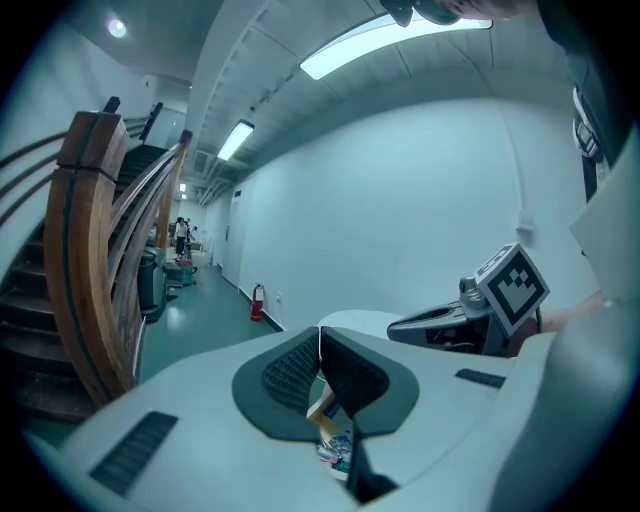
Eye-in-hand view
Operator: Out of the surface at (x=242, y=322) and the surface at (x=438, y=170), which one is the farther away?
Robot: The surface at (x=242, y=322).
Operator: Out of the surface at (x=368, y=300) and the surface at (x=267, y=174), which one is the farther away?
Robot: The surface at (x=267, y=174).
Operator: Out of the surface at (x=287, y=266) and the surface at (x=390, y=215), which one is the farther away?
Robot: The surface at (x=287, y=266).
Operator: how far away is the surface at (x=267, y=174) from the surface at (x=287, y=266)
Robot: Approx. 157 cm.
